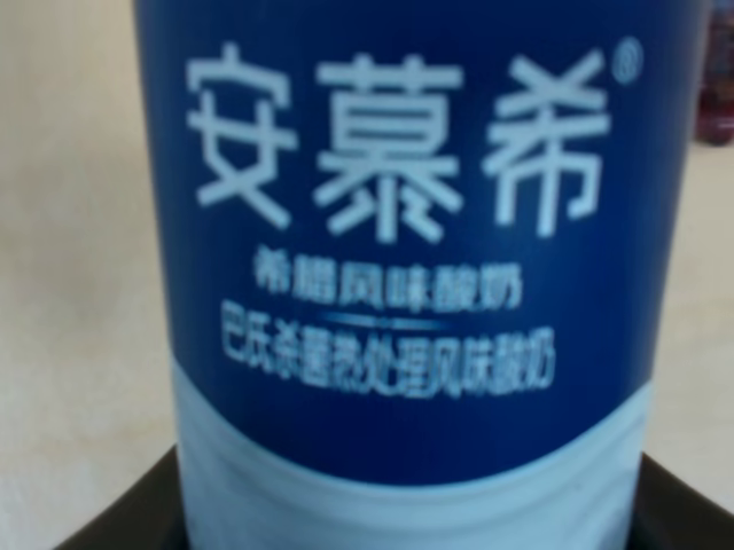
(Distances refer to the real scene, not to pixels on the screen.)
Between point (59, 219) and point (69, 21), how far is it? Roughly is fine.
Approximately 79 mm.

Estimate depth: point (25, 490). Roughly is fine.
It's 310 mm away.

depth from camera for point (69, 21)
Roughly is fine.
Depth: 280 mm.

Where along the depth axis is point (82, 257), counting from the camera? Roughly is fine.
Its depth is about 293 mm.

